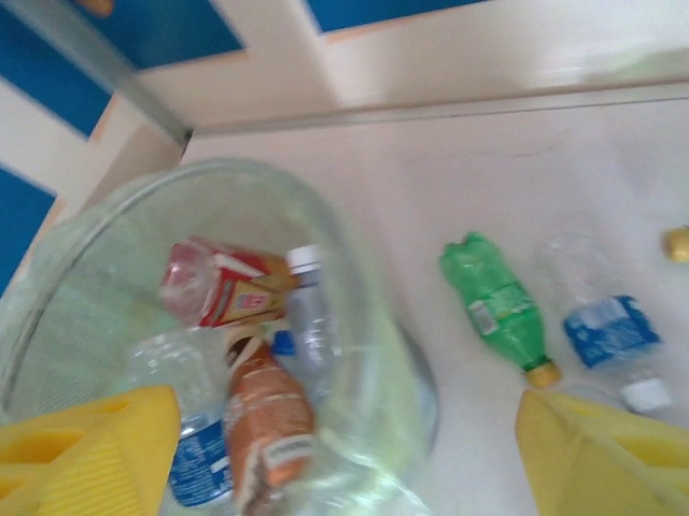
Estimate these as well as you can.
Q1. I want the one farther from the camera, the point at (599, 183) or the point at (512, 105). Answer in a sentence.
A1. Of the point at (599, 183) and the point at (512, 105), the one farther from the camera is the point at (512, 105).

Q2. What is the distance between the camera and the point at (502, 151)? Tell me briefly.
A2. The point at (502, 151) is at a depth of 52.5 centimetres.

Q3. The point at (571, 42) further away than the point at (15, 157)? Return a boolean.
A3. False

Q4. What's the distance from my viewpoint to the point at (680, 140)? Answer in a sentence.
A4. Looking through the camera, the point at (680, 140) is about 44.2 centimetres away.

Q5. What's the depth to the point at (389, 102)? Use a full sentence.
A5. The distance from the camera to the point at (389, 102) comes out to 64.7 centimetres.

